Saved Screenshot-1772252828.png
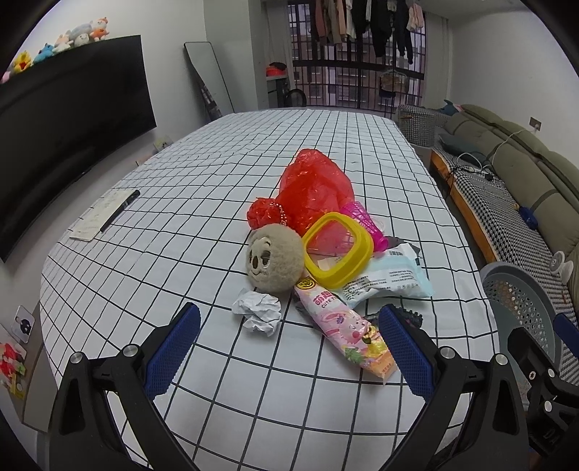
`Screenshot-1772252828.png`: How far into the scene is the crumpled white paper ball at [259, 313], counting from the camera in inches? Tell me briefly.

Its depth is about 7 in.

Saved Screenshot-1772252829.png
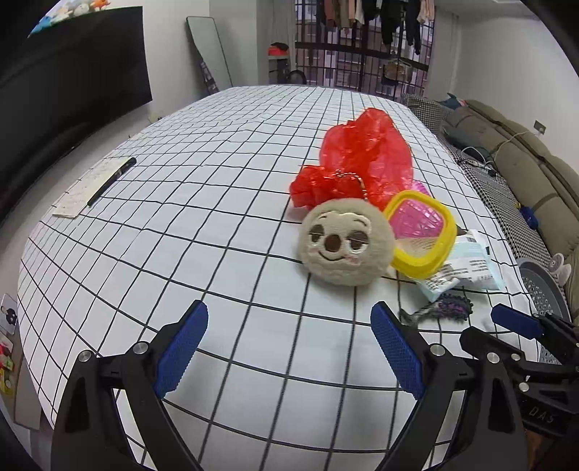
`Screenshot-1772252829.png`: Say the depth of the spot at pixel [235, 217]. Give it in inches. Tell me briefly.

Roughly 9 in from the viewpoint.

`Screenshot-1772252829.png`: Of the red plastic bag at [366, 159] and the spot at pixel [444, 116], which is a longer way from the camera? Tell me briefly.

The spot at pixel [444, 116] sits farther back.

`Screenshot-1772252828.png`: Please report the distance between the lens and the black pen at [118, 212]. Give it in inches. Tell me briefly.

Roughly 15 in.

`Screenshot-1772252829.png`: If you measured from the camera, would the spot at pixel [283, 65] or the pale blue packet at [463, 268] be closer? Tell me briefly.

Looks like the pale blue packet at [463, 268].

